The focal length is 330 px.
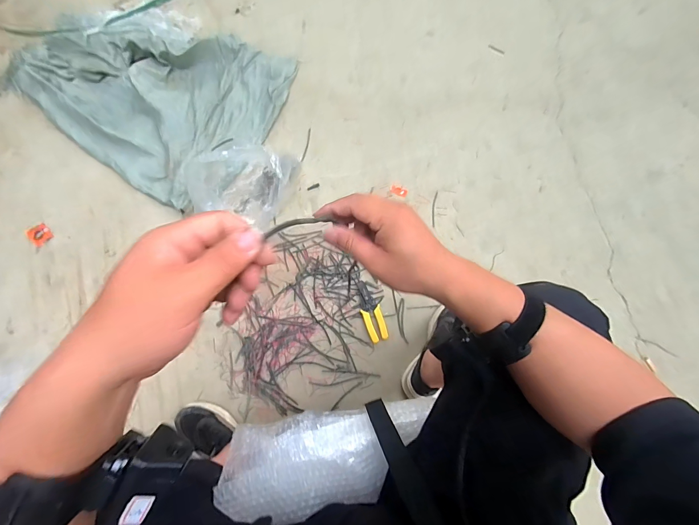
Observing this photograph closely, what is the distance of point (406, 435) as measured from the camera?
1.676 feet

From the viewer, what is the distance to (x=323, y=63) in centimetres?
109.7

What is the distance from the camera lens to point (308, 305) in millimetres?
846

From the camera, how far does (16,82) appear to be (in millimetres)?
1071

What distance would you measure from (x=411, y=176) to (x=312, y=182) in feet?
0.97

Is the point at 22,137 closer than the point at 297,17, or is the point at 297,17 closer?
the point at 22,137

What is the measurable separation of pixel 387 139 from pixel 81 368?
0.99 meters

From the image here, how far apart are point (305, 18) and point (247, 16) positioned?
0.714 feet

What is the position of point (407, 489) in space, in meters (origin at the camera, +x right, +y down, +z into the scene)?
(0.068, 0.267, 0.384)

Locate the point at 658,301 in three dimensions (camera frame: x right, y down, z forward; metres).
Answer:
(0.815, 0.101, 0.859)

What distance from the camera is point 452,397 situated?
456 mm

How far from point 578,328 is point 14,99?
1627 mm

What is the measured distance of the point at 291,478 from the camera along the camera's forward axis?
50.1 centimetres

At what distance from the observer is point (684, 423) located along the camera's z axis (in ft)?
0.84

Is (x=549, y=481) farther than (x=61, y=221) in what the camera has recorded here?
No

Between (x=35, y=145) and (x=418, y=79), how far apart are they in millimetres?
1249

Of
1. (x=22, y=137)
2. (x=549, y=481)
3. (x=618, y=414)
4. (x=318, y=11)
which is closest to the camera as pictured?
(x=618, y=414)

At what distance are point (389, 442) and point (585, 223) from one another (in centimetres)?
85.8

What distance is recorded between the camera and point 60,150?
1.00 m

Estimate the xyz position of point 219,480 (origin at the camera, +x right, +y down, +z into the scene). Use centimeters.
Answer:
(-21.5, 36.0, 54.0)

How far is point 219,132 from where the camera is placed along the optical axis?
1006mm

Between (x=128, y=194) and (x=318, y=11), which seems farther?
(x=318, y=11)

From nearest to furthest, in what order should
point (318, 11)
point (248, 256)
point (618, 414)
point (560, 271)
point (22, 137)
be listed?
point (248, 256), point (618, 414), point (560, 271), point (22, 137), point (318, 11)
